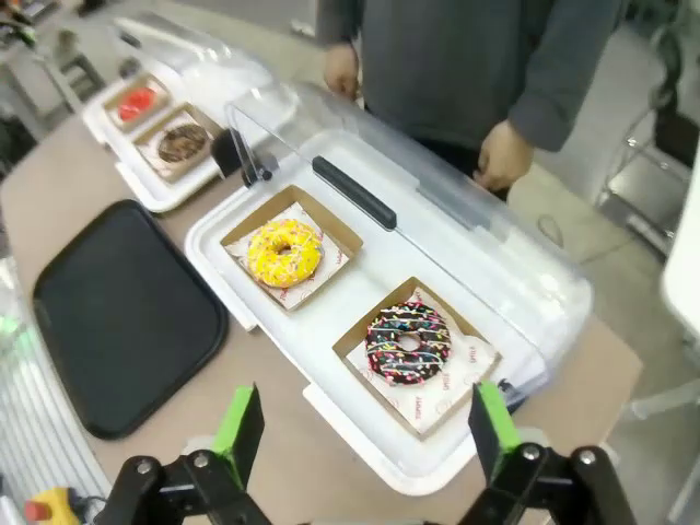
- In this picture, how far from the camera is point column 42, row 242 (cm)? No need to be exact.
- I'd say 57 cm.
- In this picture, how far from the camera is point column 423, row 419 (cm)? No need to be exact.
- I'd say 40 cm.
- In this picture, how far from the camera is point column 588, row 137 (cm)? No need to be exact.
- I'd say 160 cm.
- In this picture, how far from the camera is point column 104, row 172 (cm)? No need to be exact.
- I'd say 62 cm.
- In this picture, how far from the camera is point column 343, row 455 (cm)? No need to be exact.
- I'd say 40 cm.
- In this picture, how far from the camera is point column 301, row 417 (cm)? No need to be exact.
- I'd say 42 cm.
